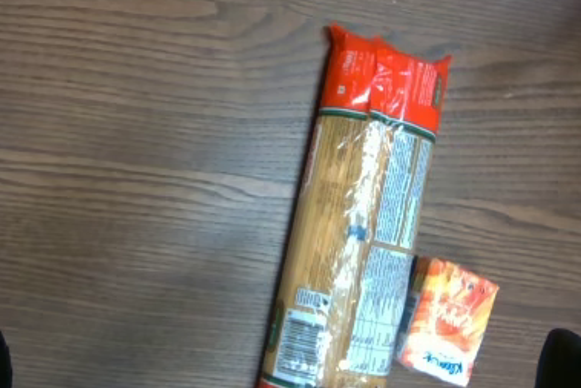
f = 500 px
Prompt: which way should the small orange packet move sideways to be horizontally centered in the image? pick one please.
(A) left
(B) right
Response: A

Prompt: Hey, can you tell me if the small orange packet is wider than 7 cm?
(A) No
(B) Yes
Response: A

